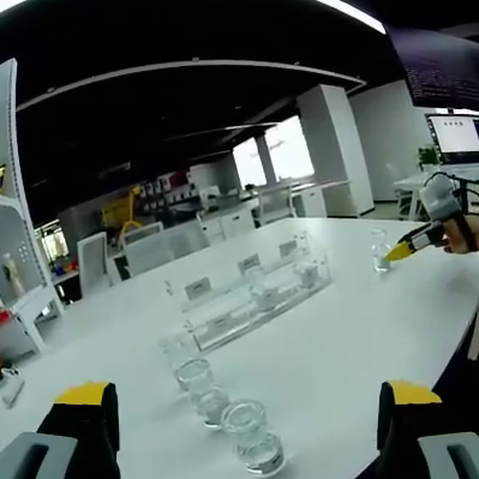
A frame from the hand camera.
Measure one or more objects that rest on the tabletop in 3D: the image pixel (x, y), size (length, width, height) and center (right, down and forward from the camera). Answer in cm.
1. clear glass jar: [261, 451], [3.9, 3.5, 9.4], [1.5, 18.5, 17.0] cm

